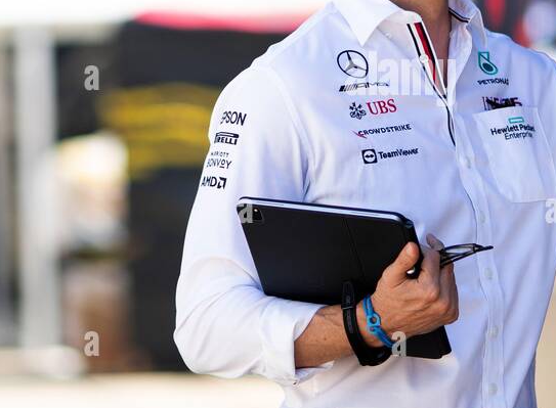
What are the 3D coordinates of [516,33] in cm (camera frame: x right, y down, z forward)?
(112, -80, 944)

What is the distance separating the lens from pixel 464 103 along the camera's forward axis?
3221 mm

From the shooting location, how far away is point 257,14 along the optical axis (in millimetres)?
13393

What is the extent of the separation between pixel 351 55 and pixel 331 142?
0.17 metres

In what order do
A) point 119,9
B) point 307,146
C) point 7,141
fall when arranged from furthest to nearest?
1. point 7,141
2. point 119,9
3. point 307,146

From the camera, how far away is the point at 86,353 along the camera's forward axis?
14.5 m

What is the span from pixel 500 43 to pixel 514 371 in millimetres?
566

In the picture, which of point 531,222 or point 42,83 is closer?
point 531,222

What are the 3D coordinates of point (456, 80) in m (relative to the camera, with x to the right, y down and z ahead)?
(0.28, -0.20, 3.21)

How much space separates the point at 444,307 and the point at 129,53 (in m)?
10.9

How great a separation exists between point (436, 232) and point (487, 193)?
112 millimetres

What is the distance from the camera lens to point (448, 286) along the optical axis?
9.50ft

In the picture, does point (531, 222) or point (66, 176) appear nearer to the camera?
point (531, 222)

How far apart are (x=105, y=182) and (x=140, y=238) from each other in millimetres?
1370

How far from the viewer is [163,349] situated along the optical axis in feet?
45.5

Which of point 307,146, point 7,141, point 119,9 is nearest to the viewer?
point 307,146

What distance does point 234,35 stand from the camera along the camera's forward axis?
1350 centimetres

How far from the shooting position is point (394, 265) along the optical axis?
289cm

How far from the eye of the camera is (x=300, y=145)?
3.11m

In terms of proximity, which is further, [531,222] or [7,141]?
[7,141]

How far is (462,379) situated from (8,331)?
47.5 feet

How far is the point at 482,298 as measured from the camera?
3.10 m

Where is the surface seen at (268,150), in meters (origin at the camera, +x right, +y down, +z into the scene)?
(-0.01, -0.08, 3.08)
